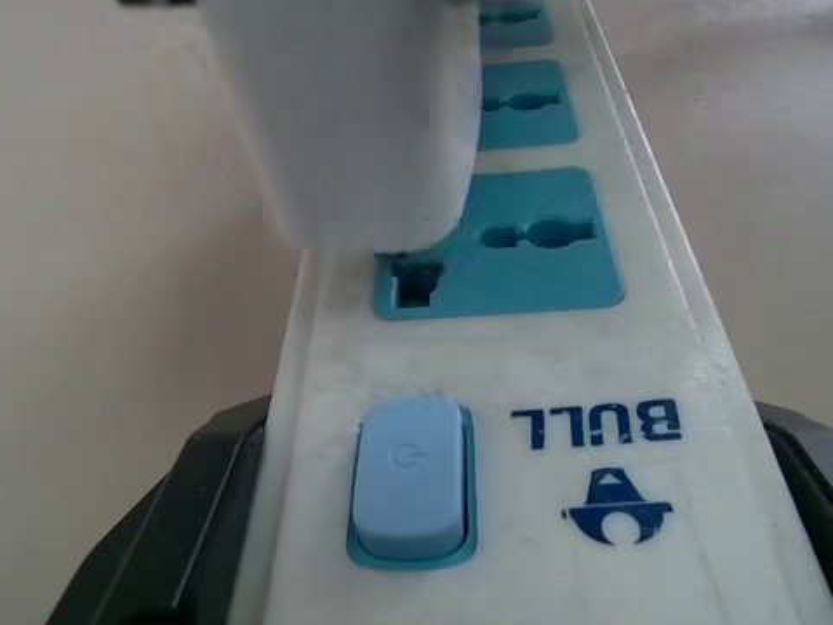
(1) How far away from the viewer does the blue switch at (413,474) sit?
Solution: Its depth is about 6.8 cm.
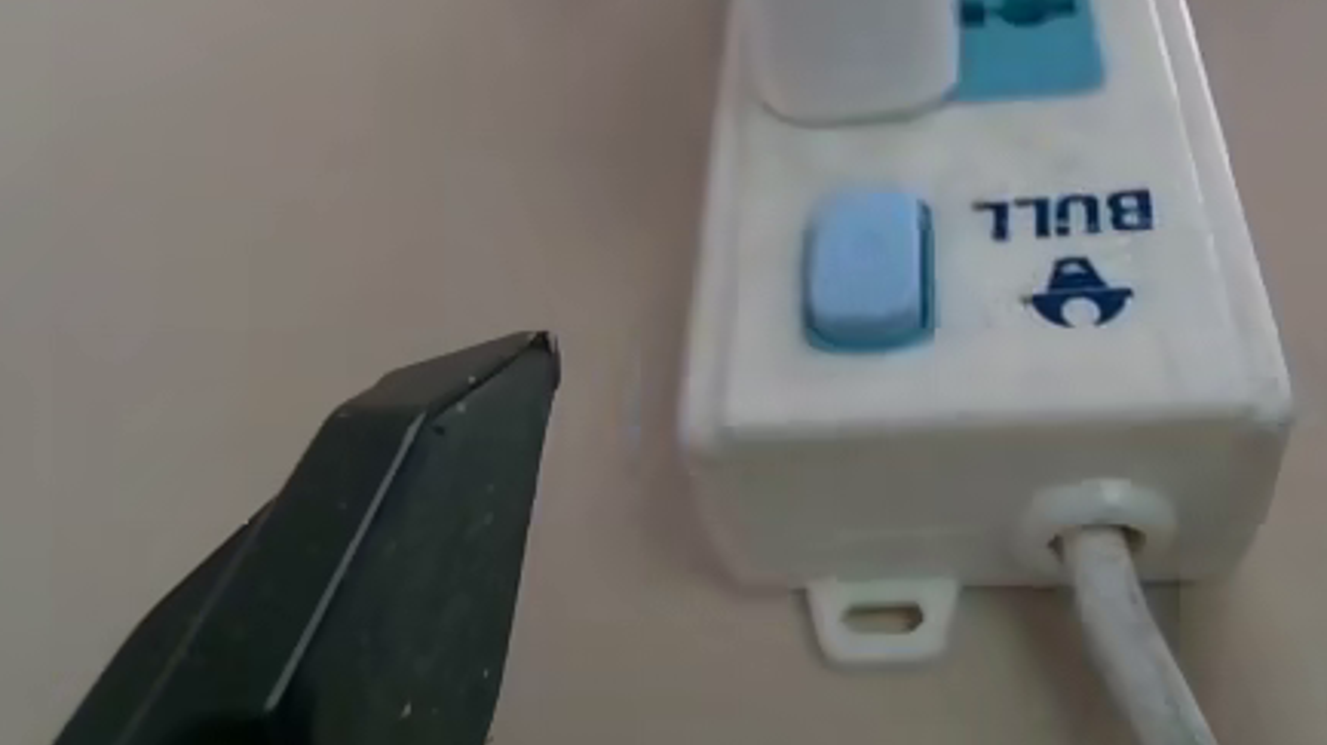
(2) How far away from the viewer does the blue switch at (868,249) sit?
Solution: Its depth is about 11.6 cm.
